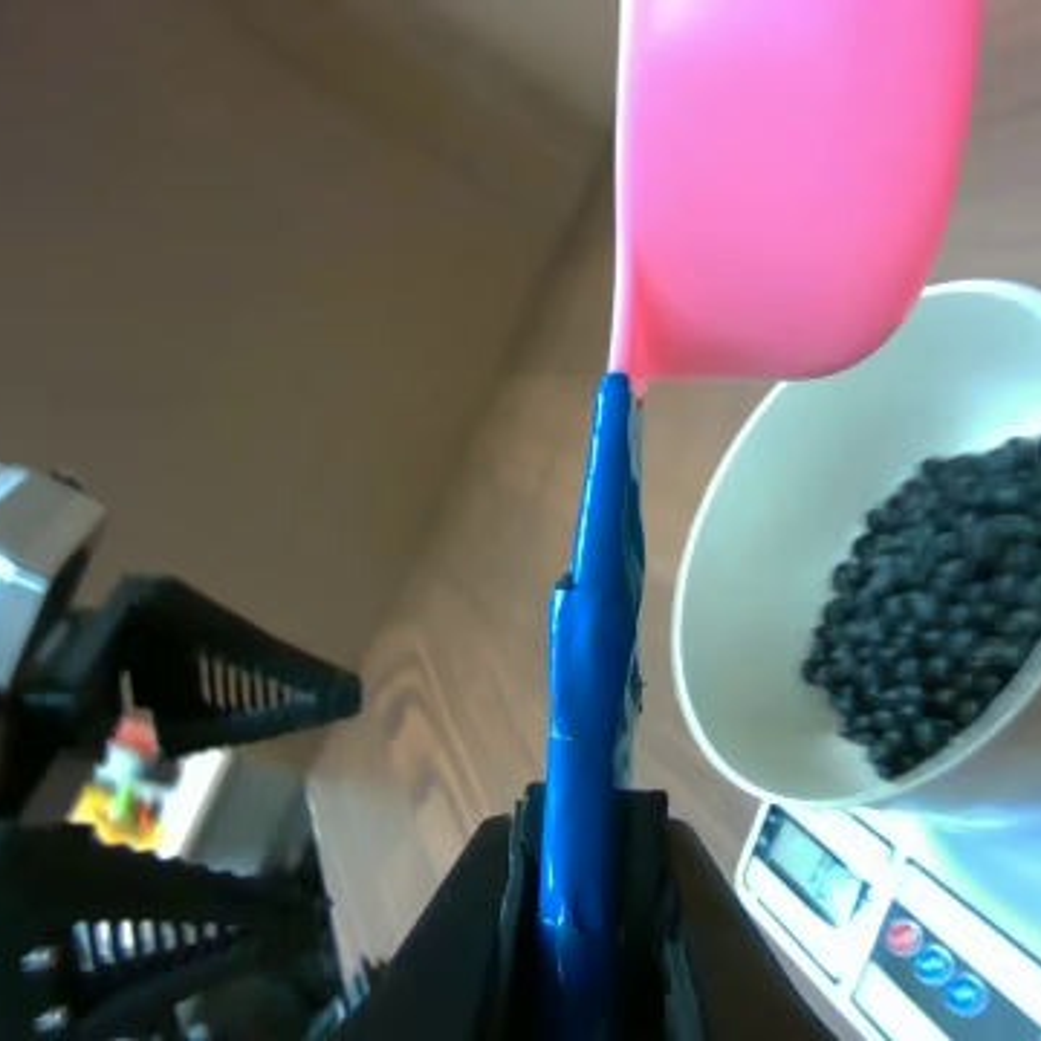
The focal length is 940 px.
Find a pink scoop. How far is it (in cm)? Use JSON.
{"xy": [790, 131], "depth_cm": 10.3}
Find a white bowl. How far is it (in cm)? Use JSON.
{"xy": [990, 371], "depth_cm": 30.4}
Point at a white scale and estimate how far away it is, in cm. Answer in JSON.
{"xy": [970, 929], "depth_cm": 28.8}
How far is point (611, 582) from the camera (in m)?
0.084
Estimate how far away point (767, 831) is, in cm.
38.3
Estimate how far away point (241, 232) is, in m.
0.890
